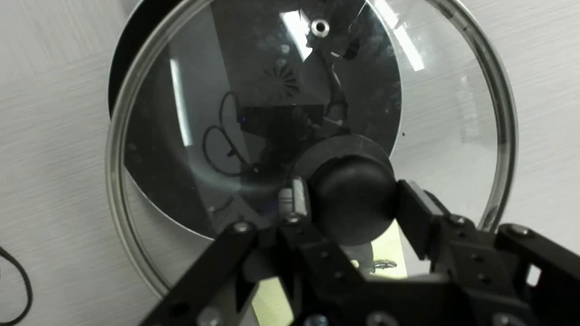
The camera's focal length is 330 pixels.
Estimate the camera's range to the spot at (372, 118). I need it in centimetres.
20.8
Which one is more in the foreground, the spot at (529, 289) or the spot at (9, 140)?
spot at (529, 289)
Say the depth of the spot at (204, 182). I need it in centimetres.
20.7
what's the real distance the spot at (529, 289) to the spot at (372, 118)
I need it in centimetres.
12.0
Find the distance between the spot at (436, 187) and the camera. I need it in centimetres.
43.3
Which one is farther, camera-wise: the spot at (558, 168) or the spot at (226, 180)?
spot at (558, 168)
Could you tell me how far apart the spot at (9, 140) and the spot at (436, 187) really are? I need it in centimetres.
49.8
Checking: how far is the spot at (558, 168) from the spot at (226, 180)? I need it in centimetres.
46.5
